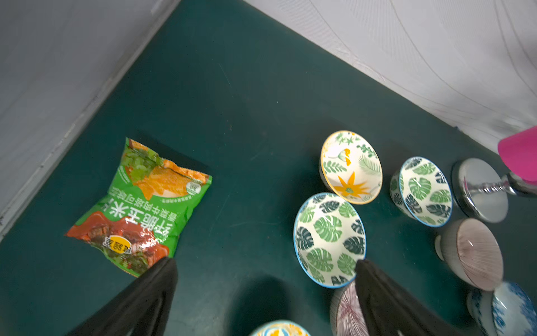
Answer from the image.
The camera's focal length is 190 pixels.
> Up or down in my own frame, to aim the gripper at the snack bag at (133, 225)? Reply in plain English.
In the gripper's own frame, pointing straight at the snack bag at (133, 225) requires the gripper to move down.
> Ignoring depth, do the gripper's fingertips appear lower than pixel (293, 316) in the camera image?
No.
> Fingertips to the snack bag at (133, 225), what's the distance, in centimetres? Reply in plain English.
The gap between the jaw tips and the snack bag at (133, 225) is about 21.2 centimetres.
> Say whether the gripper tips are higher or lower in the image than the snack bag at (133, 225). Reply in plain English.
The gripper tips are lower in the image.
